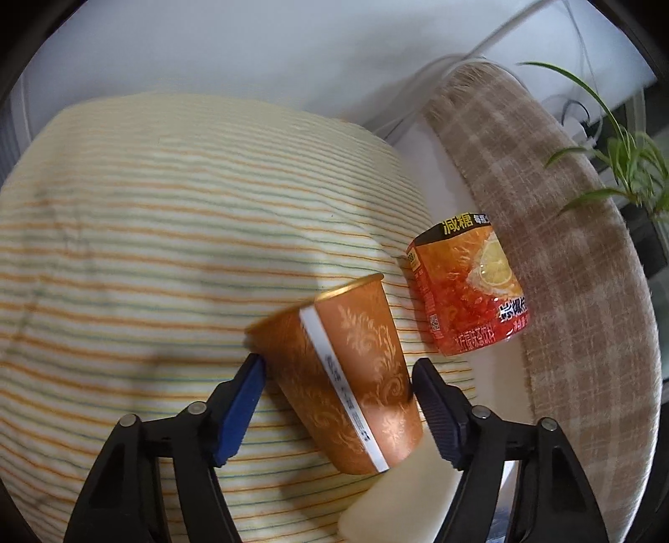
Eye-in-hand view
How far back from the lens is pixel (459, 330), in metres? 0.160 metres.
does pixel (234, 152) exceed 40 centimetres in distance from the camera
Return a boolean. False
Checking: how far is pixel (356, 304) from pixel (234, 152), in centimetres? 16.3 centimetres.
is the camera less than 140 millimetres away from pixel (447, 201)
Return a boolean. False
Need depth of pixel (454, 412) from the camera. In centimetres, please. 7.2 centimetres.
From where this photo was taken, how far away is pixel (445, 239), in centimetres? 16.9 centimetres.
